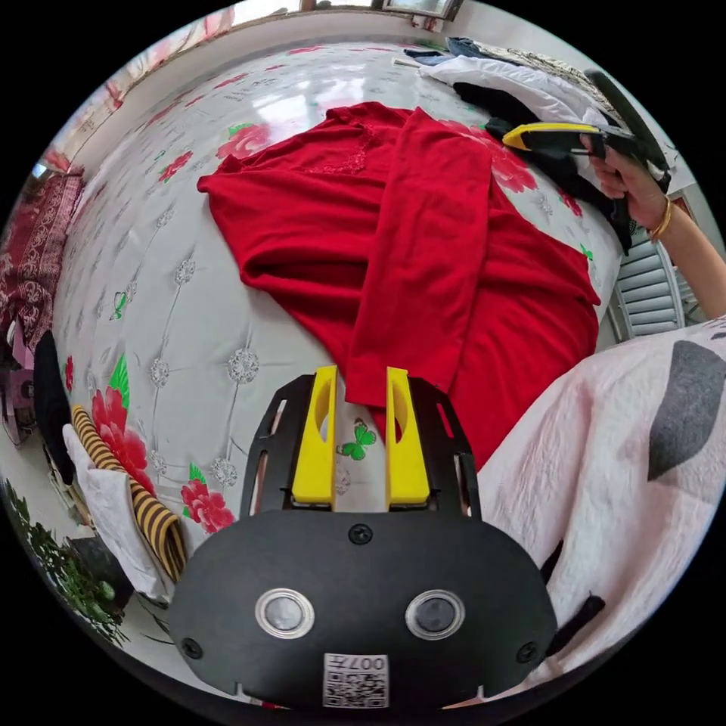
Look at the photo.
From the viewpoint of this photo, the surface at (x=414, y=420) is 8.7 cm away.
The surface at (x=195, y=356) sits 15.9 cm from the camera.
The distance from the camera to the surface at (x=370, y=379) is 16.5 cm.
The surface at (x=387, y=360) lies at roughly 16.7 cm from the camera.
